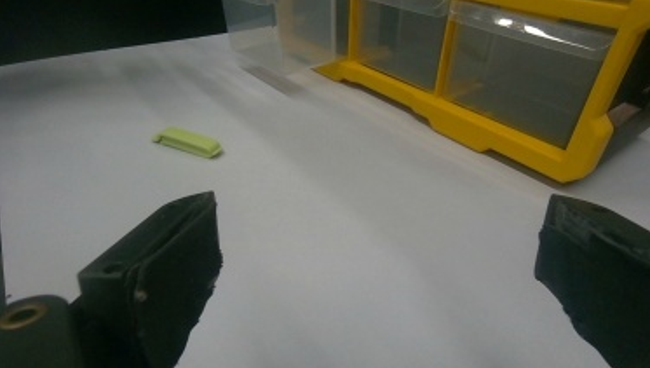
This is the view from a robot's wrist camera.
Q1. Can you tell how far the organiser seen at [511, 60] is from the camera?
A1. 26.9 centimeters

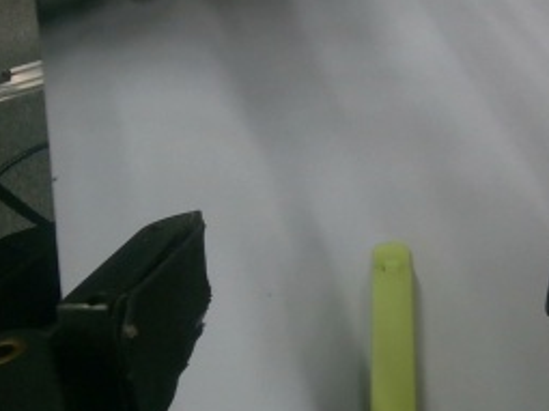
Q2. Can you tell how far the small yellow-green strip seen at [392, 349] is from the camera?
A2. 14.3 centimeters

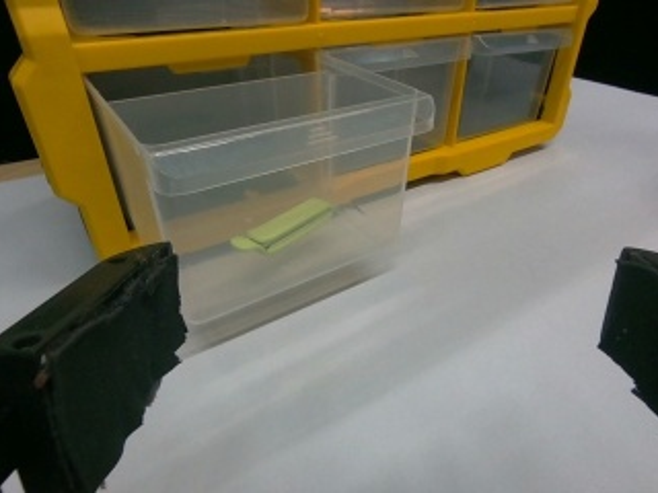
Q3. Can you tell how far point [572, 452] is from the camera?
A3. 16.3 centimeters

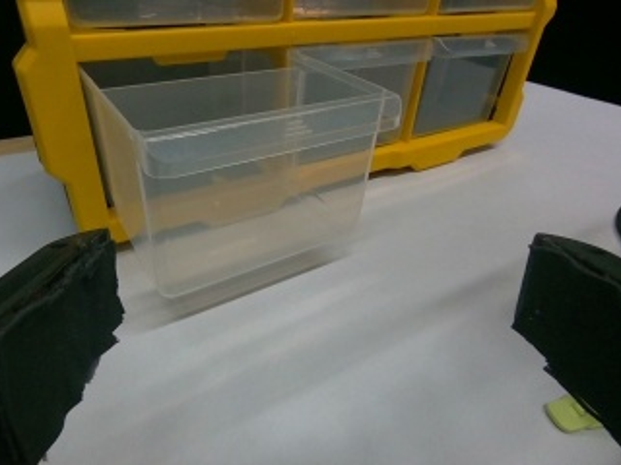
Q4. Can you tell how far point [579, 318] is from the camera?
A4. 7.6 centimeters

